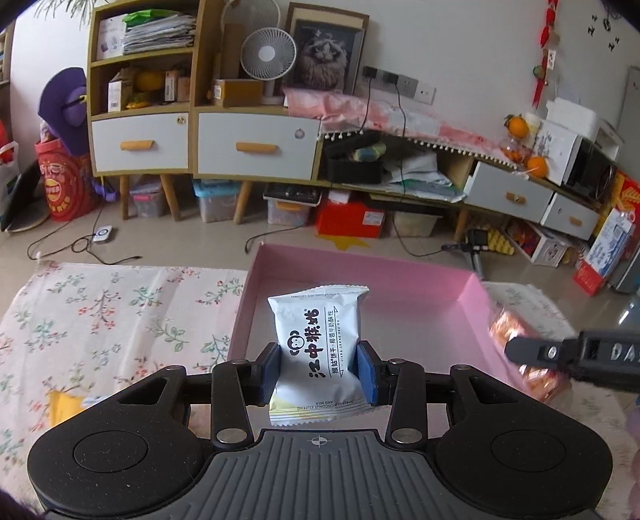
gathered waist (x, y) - No gathered waist in this image
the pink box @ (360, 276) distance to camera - 12.7 in
